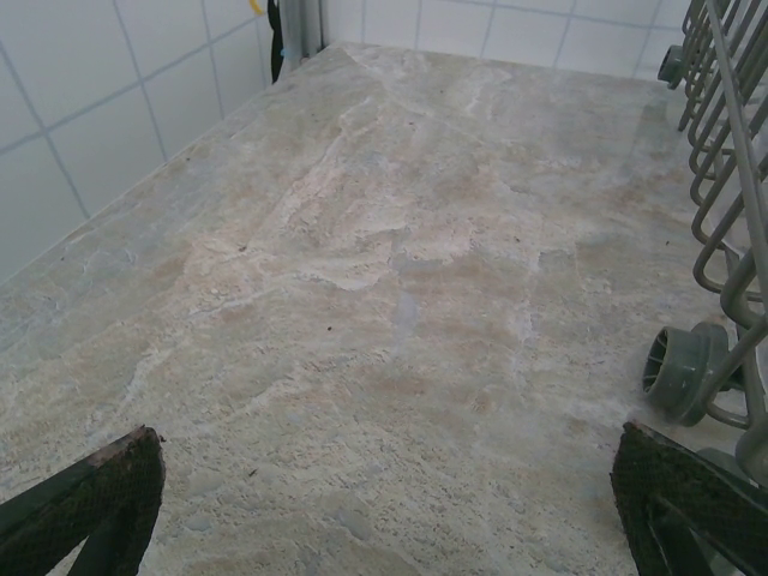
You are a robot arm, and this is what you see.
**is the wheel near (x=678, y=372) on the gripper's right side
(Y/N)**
Y

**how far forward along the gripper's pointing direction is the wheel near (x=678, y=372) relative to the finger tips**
About 5.5 cm along the axis.

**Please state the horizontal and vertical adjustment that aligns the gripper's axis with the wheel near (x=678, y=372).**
Go 9.6 cm to the right and 2.2 cm down.

